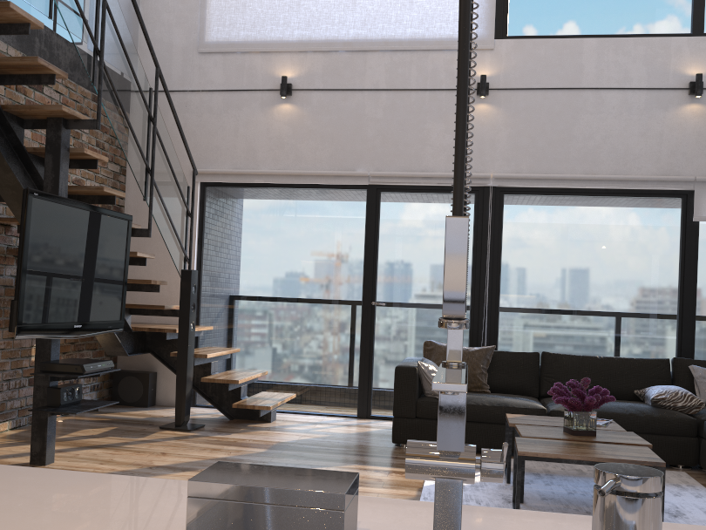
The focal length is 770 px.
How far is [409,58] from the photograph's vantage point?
22.2 ft

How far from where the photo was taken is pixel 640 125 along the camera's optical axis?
21.2 ft

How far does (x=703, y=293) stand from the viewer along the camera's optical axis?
6.39 meters

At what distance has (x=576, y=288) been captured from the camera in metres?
6.54

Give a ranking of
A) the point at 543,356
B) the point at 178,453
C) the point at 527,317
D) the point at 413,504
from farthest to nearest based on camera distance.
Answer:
the point at 527,317
the point at 543,356
the point at 178,453
the point at 413,504

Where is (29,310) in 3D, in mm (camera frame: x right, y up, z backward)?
(-1659, -234, -3919)

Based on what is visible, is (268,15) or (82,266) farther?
(268,15)

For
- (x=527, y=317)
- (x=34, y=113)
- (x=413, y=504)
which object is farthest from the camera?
(x=527, y=317)

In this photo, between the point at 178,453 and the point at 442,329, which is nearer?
the point at 178,453

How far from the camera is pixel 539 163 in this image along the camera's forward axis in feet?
21.5

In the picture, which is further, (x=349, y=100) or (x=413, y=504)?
(x=349, y=100)

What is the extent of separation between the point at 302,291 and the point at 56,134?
290cm

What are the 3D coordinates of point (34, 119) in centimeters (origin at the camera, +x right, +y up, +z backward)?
(-187, 85, -452)

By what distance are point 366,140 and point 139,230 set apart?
7.77ft

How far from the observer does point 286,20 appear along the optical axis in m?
6.94

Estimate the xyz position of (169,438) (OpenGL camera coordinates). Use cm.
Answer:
(-129, -122, -535)

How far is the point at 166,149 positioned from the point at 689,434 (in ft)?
13.4

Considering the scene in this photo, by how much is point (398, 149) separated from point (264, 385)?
2.40m

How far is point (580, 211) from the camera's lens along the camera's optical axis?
6.57 m

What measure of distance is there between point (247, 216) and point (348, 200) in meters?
0.93

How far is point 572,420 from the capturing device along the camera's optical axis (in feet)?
13.6

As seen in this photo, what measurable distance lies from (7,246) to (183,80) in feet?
8.21

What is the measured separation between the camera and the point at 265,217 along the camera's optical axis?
6958 mm
